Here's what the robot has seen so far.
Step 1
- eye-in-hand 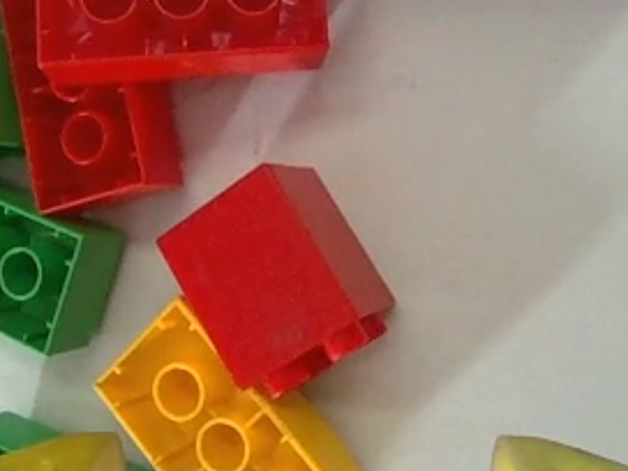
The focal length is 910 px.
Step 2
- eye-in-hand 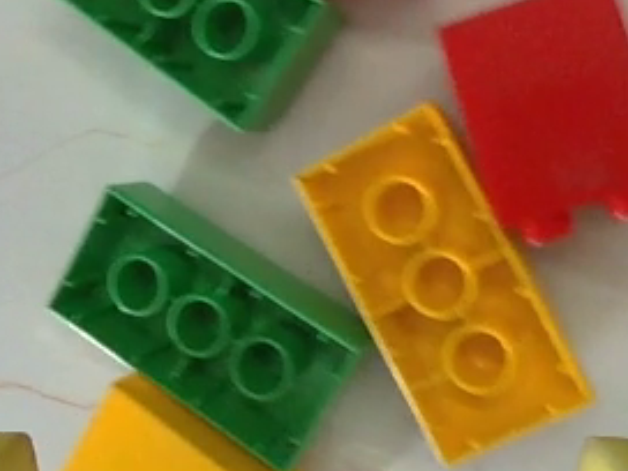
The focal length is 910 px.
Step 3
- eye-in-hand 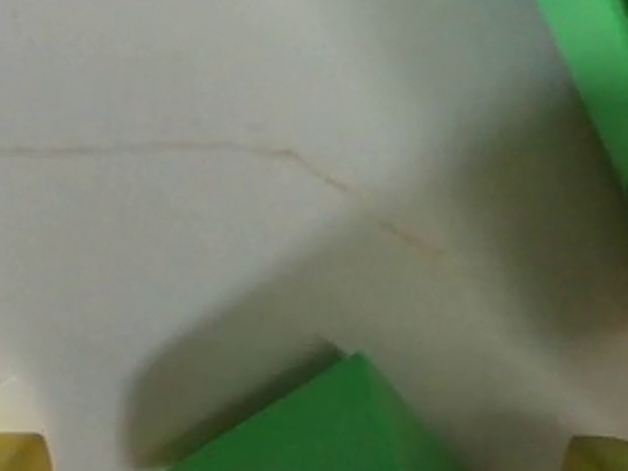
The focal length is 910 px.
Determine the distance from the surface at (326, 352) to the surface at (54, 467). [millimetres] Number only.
32
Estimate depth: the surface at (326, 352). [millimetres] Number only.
95
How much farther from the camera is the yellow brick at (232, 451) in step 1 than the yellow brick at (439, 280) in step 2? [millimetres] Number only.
32
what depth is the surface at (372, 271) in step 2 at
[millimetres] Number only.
181
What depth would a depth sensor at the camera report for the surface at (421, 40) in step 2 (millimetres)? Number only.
193
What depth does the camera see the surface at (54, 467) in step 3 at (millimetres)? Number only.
98
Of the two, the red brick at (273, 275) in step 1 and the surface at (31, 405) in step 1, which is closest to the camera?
red brick at (273, 275) in step 1
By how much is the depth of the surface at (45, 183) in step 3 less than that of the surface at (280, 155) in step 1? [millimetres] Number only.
140
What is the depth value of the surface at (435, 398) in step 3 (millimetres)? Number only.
99
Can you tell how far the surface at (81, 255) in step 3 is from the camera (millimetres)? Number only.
87
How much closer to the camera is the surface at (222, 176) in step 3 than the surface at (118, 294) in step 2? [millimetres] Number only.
109
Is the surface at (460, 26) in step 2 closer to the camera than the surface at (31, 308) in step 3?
No
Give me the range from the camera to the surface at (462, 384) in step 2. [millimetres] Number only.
176
